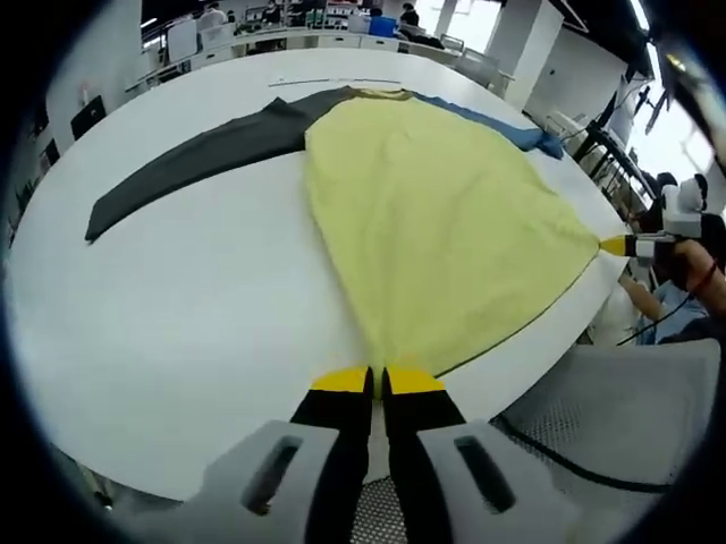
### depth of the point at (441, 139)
10.3 inches

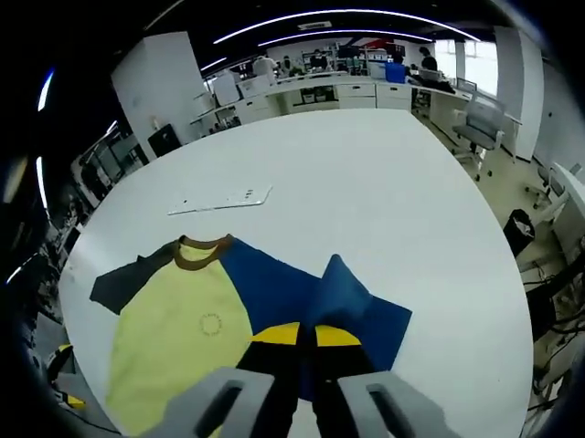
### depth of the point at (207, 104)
68.7 inches

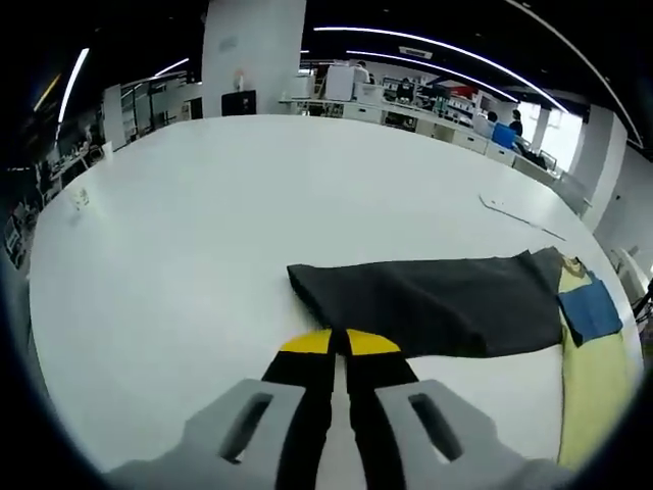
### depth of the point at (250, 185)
12.1 inches

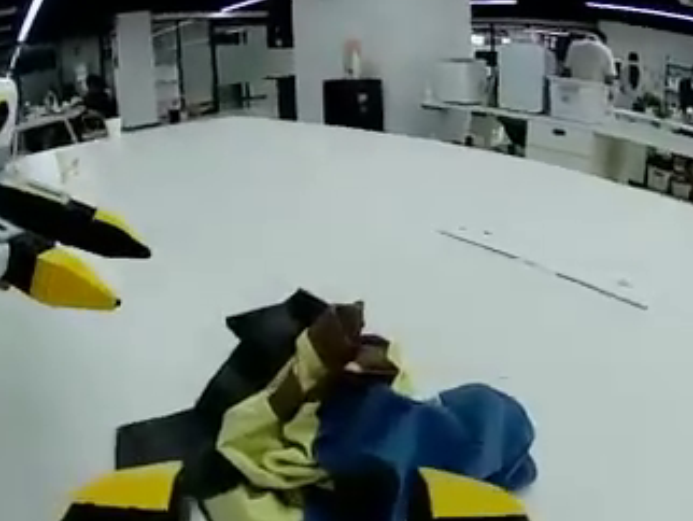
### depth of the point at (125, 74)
203.1 inches

